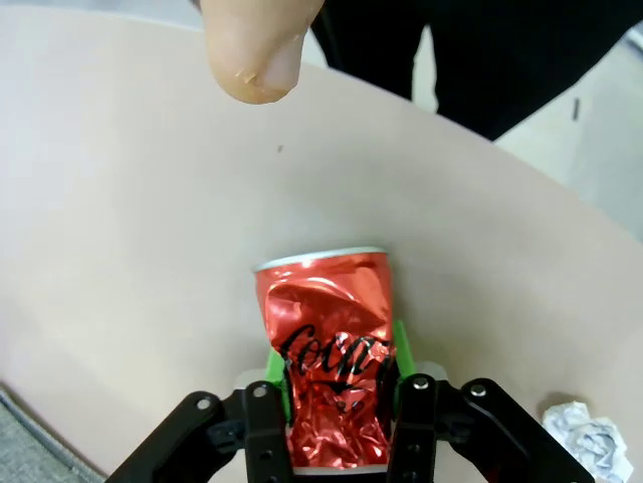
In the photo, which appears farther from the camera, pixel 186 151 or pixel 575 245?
pixel 186 151

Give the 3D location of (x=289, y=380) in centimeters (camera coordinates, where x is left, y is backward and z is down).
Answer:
(1.0, -11.5, 4.3)

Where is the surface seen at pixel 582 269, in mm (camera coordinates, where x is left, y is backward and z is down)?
(-126, -145, 9)

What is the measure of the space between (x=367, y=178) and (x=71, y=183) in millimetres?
172

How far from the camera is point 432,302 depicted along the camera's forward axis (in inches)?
6.13

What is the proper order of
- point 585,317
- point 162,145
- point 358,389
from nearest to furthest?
point 358,389, point 585,317, point 162,145

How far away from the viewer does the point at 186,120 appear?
0.569ft

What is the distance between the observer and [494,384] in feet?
0.32

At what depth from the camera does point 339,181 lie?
16.2cm

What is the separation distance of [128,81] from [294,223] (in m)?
0.14

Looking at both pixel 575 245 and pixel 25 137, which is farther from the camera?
pixel 25 137

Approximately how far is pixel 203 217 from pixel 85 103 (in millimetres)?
119

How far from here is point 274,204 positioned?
0.545 feet

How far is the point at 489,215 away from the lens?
0.501ft

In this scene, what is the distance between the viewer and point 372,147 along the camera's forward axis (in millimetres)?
161

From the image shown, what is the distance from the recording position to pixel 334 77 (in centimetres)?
16.3

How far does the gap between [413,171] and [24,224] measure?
24.4 cm

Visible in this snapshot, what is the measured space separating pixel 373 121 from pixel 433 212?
50mm

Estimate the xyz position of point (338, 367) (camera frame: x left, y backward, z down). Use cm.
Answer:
(-0.6, -11.5, 3.8)

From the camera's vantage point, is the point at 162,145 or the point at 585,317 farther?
the point at 162,145

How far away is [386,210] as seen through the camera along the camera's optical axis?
0.16 metres

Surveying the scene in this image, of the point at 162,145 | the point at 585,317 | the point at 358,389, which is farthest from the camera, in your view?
the point at 162,145

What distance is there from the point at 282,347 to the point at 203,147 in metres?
0.11
